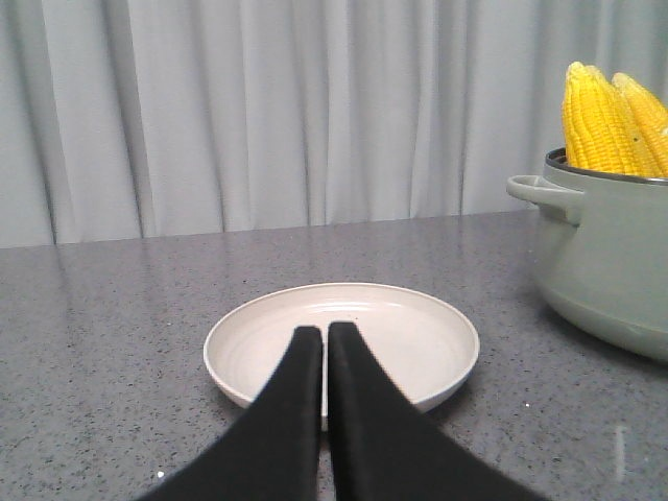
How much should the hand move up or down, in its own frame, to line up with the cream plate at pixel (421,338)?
15.6 centimetres down
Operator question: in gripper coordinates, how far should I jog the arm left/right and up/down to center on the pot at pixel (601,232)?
19.4 centimetres to the right, 6.2 centimetres down
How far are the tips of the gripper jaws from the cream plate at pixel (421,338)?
29.9 centimetres
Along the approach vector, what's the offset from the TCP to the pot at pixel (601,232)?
22.9 centimetres
